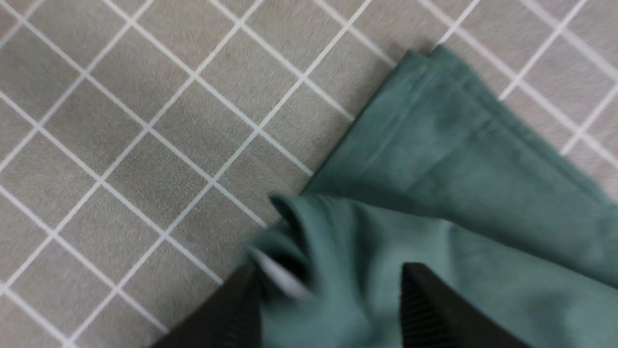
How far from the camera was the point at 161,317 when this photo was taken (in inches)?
9.38

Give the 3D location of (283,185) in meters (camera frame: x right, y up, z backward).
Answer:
(-0.019, -0.002, -0.243)

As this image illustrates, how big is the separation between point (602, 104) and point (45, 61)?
0.32 metres

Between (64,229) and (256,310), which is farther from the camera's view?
(64,229)

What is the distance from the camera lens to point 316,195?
0.23 m

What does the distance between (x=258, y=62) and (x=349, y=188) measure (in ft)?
0.29

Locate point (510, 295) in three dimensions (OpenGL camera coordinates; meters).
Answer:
(0.100, -0.059, -0.229)

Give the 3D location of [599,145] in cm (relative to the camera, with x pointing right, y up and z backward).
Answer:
(16.0, 2.1, -25.0)

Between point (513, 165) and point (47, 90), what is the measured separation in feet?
0.86

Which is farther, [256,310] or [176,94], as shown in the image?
[176,94]

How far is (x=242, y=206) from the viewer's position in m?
0.24

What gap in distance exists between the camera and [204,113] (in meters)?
0.25

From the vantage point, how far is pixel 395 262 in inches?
8.55

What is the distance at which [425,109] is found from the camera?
24.0cm

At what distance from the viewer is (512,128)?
242 millimetres

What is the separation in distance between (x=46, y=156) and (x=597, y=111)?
312mm

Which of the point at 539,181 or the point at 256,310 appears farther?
the point at 539,181

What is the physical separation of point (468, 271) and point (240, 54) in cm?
17.2

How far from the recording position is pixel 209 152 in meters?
0.24

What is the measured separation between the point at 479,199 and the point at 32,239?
0.24 m

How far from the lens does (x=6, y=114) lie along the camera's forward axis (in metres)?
0.25
